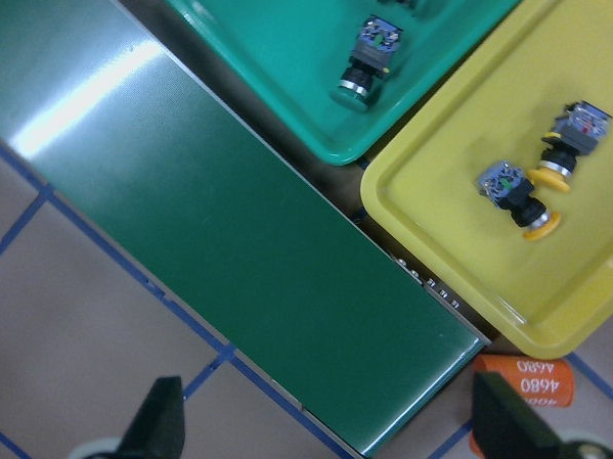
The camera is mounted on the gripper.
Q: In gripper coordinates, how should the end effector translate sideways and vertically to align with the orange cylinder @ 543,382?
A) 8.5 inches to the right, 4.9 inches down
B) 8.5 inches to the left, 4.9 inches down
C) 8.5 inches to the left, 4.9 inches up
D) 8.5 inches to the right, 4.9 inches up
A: A) 8.5 inches to the right, 4.9 inches down
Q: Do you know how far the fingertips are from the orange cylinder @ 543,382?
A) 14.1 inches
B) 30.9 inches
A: A) 14.1 inches
